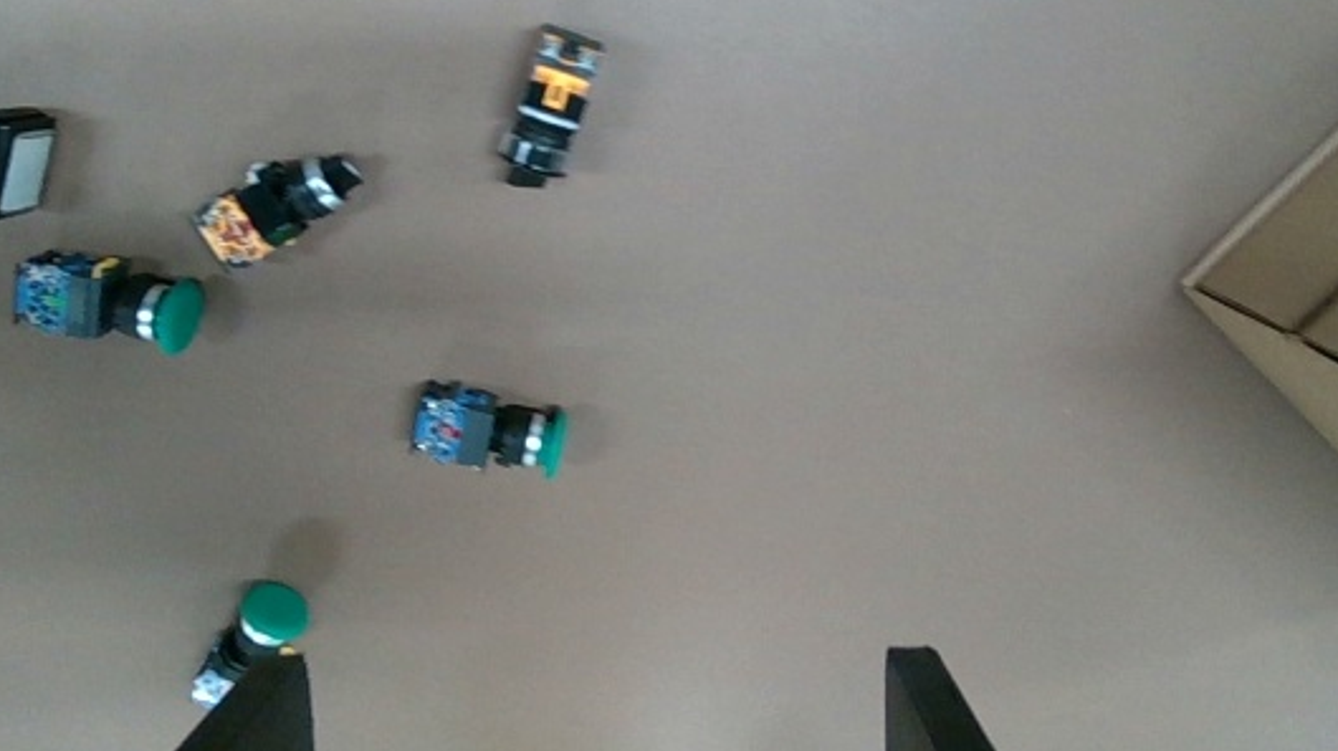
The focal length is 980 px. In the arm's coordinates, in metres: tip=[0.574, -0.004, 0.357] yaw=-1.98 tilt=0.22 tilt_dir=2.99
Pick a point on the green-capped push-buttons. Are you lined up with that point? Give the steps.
Green-capped push-buttons: pixel (484, 433)
Going straight down, the gripper lands at: (596, 205)
Offset right in the image ≈ -0.062 m
Offset up in the image ≈ -0.113 m
Image right, in the arm's axes = (cos(yaw), sin(yaw)) = (cos(-1.98), sin(-1.98)) = (-0.398, -0.917)
Image up, in the arm's axes = (-sin(yaw), cos(yaw)) = (0.917, -0.398)
Move = offset right × image right + offset up × image up = -0.062 × (-0.398, -0.917) + (-0.113) × (0.917, -0.398) = (-0.079, 0.102) m
New position = tip + move = (0.574, -0.004) + (-0.079, 0.102) = (0.495, 0.098) m
Length of the move = √((-0.079)² + 0.102²) = 0.129 m
Lined up (within 0.02 m)? 0.129 ≥ 0.02, so no
